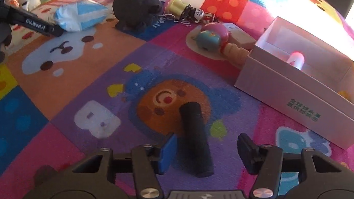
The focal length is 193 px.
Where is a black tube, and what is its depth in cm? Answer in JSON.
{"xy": [194, 140], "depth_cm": 17.6}
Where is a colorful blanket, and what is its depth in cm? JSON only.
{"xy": [74, 77], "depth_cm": 20.7}
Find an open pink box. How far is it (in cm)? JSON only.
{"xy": [301, 95], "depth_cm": 21.7}
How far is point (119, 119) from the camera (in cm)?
18.5
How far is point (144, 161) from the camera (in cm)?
7.7
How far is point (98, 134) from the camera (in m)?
0.166
